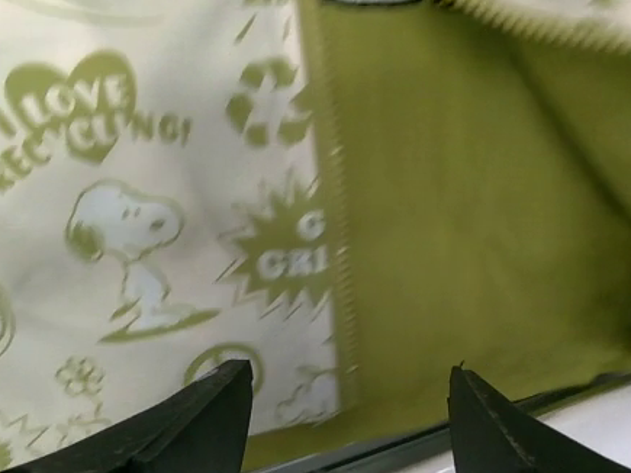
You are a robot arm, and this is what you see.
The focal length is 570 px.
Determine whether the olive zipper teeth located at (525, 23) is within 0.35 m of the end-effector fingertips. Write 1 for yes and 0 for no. 1
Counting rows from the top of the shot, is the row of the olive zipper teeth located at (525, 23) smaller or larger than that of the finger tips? smaller
